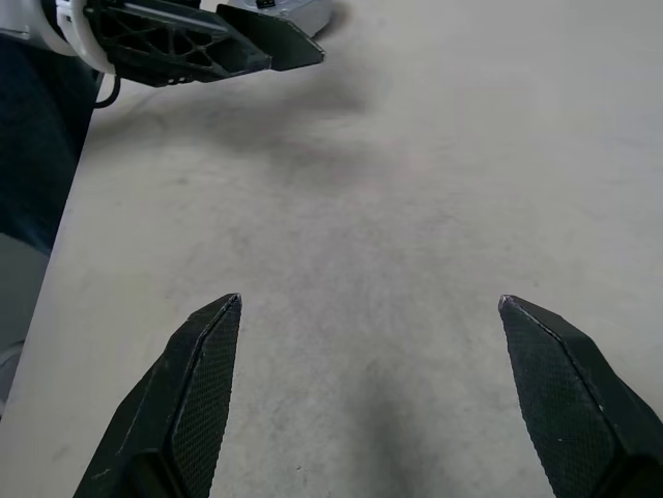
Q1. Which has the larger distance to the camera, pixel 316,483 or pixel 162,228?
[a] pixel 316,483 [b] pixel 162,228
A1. [b]

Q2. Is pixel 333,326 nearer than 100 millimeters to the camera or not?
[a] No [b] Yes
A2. [a]

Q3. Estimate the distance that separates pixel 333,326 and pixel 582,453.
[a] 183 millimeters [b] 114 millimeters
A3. [b]

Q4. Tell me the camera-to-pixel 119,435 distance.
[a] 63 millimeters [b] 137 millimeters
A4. [a]

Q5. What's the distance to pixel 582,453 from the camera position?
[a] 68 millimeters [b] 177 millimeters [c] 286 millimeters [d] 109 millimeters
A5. [a]

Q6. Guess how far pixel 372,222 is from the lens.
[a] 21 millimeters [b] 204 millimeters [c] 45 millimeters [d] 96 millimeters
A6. [b]

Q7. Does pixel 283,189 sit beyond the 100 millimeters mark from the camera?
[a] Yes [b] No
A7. [a]

